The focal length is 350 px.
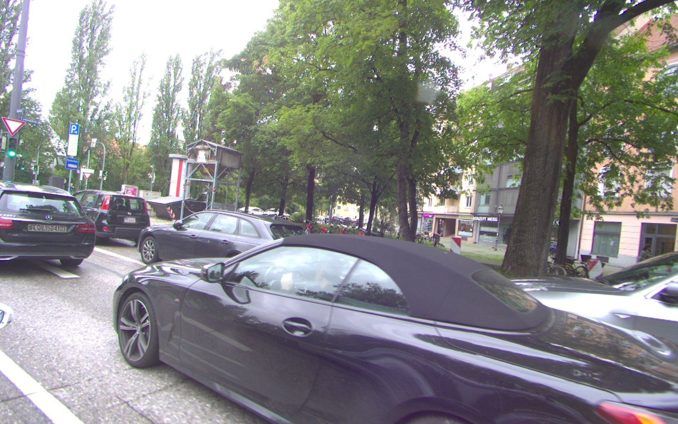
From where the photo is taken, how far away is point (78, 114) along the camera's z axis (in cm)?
4653

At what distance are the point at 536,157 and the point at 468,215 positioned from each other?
37.2 meters

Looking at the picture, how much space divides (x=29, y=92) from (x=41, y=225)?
54609 mm

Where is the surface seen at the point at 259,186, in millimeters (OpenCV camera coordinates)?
(-7921, -3257, 33909)

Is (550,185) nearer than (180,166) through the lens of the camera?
Yes

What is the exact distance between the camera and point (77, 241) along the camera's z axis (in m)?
6.06

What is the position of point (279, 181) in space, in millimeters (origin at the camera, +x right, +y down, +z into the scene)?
(-5584, -3519, 32100)

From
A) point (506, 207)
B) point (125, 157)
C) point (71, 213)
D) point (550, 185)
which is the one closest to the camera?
point (71, 213)

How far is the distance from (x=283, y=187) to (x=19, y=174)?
136ft

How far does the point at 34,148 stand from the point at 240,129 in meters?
51.4

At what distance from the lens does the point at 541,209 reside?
8945 millimetres

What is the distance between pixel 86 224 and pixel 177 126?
64182 millimetres

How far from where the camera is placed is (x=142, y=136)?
57475mm

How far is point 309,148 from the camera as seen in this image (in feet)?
43.3

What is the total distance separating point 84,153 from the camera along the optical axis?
2140 inches

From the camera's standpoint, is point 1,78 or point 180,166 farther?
point 1,78

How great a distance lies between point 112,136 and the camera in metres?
51.7

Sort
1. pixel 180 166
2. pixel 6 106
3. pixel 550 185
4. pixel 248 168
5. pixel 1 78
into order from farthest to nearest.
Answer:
pixel 6 106
pixel 1 78
pixel 180 166
pixel 248 168
pixel 550 185

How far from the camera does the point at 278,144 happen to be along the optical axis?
19567 millimetres

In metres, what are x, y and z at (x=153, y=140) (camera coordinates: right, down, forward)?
(-32.10, -13.31, 59.76)

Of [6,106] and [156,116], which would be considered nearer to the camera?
[6,106]

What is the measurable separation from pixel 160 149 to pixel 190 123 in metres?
9.26

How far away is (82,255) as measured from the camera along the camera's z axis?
6.08 m
